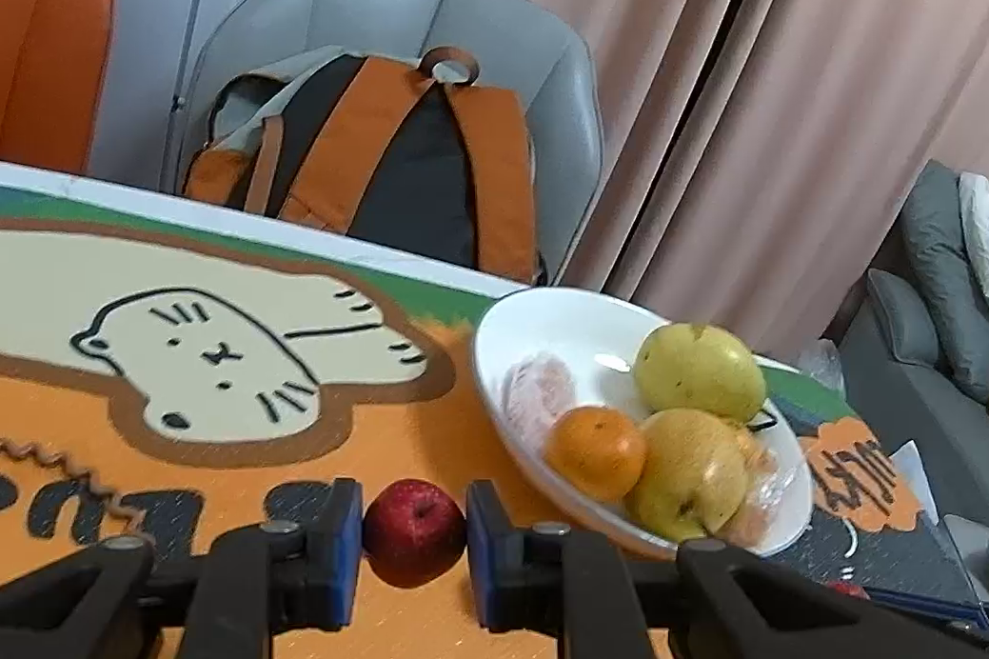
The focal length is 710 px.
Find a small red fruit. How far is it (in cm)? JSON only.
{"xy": [411, 529], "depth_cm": 12.8}
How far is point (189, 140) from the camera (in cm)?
71.3
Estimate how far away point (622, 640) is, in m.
0.07
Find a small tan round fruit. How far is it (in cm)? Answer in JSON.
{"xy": [691, 482], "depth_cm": 27.2}
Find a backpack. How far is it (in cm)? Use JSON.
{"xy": [368, 147], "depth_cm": 67.2}
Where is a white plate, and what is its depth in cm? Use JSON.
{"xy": [596, 331], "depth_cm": 41.8}
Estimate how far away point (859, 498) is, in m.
0.41
